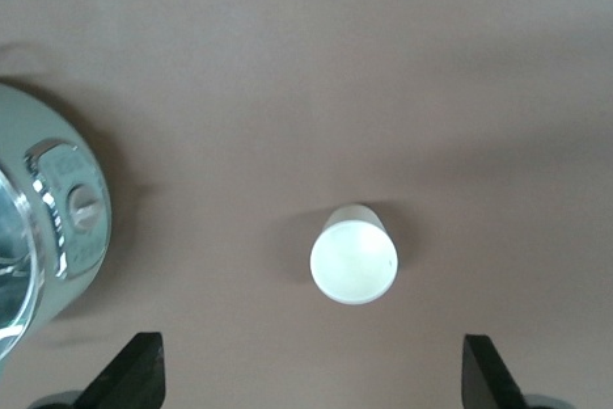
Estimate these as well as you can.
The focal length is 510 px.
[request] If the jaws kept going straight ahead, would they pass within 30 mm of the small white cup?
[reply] No.
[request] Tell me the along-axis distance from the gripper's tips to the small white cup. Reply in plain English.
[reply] 269 mm.
